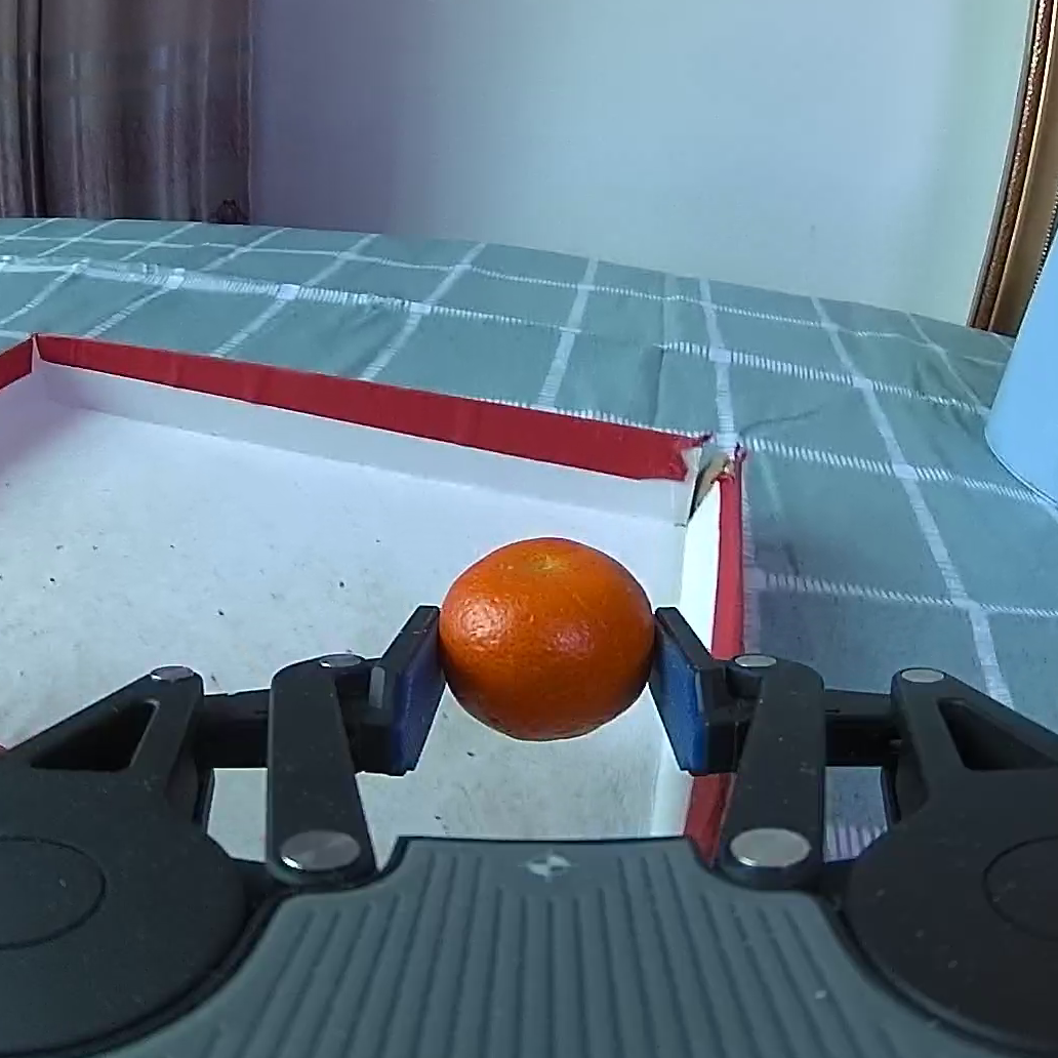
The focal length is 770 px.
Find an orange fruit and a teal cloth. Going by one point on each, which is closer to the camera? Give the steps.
Orange fruit: pixel (545, 625), depth ≈ 11.8 cm
Teal cloth: pixel (853, 546), depth ≈ 28.5 cm
Compare the depths: 11.8 < 28.5
Closer: orange fruit
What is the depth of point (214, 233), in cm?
59.9
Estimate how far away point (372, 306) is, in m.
0.455
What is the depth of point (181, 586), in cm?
22.6
